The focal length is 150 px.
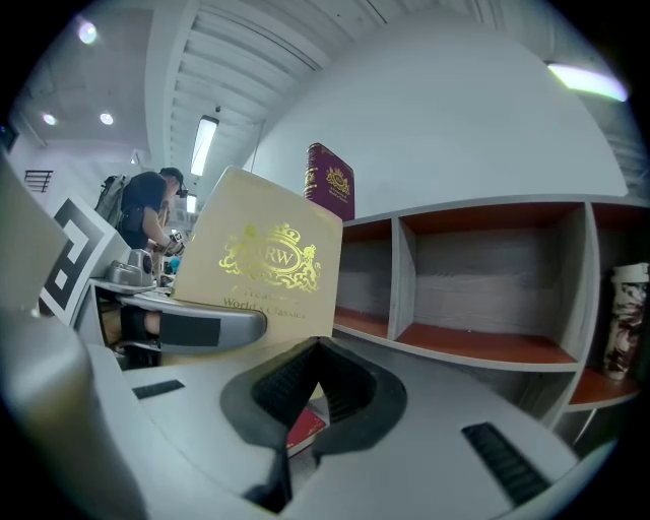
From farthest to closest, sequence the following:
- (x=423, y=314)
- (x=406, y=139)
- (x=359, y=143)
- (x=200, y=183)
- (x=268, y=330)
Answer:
(x=200, y=183)
(x=359, y=143)
(x=406, y=139)
(x=423, y=314)
(x=268, y=330)

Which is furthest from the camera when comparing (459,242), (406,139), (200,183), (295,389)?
(200,183)

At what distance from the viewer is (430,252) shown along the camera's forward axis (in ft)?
0.991

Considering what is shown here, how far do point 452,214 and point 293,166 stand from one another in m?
0.803

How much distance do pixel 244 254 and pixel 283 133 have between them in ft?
4.042

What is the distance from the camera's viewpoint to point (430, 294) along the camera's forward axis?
0.959 feet

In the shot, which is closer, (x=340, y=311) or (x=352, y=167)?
(x=340, y=311)

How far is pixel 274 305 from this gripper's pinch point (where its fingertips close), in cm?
4.6

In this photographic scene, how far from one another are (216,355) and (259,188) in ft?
0.542

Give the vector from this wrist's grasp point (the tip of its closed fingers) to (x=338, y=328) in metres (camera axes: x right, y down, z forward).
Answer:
(0.036, 0.087, 0.193)

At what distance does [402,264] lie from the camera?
243 mm

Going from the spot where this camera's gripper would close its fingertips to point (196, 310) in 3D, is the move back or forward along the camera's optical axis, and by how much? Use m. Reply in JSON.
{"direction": "back", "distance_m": 0.029}

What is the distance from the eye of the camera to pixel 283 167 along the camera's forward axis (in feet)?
2.700

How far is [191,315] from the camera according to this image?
0.074 m

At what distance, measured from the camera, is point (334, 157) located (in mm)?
375

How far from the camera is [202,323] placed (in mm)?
78

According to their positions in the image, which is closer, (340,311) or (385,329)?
(385,329)

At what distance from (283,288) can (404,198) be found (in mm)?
371

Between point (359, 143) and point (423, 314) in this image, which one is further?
point (359, 143)

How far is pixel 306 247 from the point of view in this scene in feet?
0.528

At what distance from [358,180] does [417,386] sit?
0.595 metres

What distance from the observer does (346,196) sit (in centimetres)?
40.4

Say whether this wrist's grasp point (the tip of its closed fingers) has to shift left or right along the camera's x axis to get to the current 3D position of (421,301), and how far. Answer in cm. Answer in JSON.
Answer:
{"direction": "right", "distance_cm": 22.3}

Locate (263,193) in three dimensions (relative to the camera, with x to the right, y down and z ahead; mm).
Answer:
(-63, -69, 146)

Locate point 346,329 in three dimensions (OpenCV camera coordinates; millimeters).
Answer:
(44, 136, 285)

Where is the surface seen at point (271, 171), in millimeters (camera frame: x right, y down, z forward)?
(-363, -613, 938)

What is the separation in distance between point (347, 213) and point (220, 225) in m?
0.337
